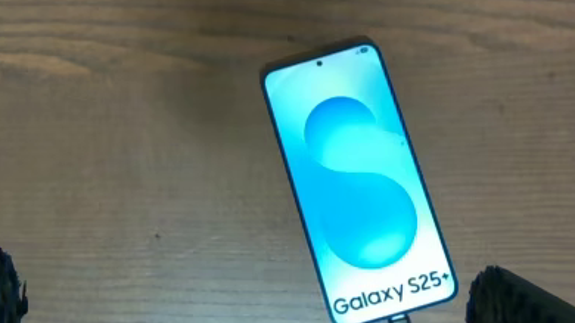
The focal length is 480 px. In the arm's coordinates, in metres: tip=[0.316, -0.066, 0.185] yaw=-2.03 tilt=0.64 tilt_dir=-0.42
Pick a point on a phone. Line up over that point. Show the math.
Phone: pixel (385, 273)
Going straight down, the gripper lands at: (249, 240)
Error right in the picture: about 0.079 m
Error up in the picture: about -0.017 m
Picture right, in the arm's axes = (cos(yaw), sin(yaw)) = (cos(-2.03), sin(-2.03)) = (-0.443, -0.896)
Picture up, in the arm's axes = (-sin(yaw), cos(yaw)) = (0.896, -0.443)
Move = error right * picture right + error up * picture up = 0.079 * (-0.443, -0.896) + (-0.017) * (0.896, -0.443) = (-0.050, -0.063) m
Goal = tip + move = (0.316, -0.066) + (-0.050, -0.063) = (0.266, -0.129) m
Length of the move = sqrt((-0.050)^2 + (-0.063)^2) = 0.080 m
Lined up already (within 0.02 m)? 0.080 >= 0.02, so no
